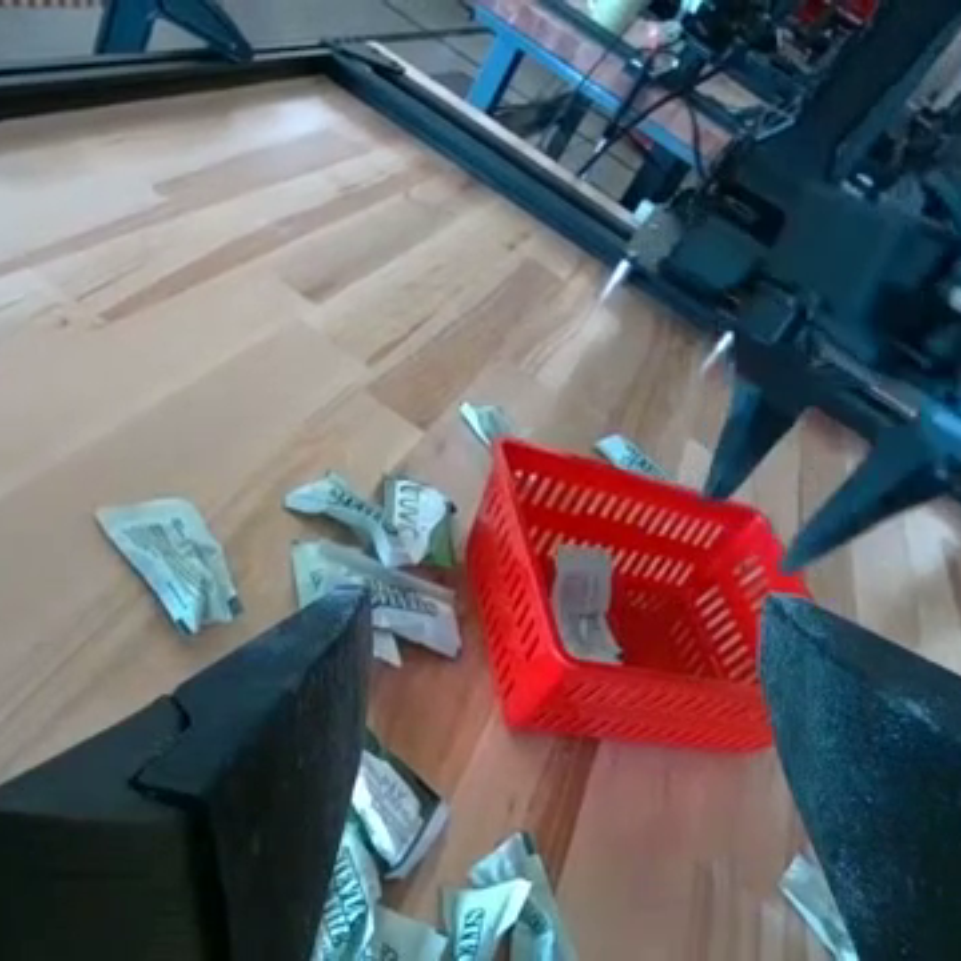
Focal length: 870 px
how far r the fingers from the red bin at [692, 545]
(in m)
0.303
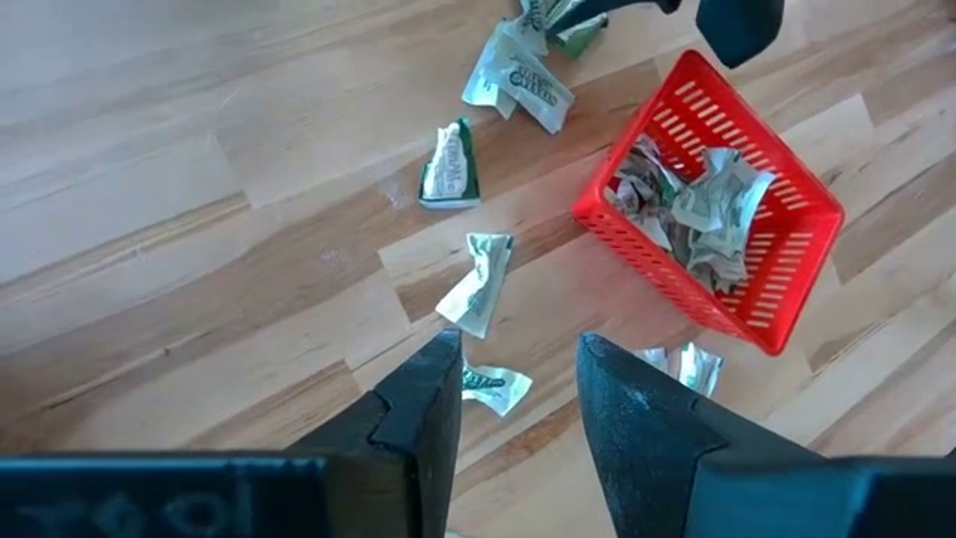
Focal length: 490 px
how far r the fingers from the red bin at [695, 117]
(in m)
0.248
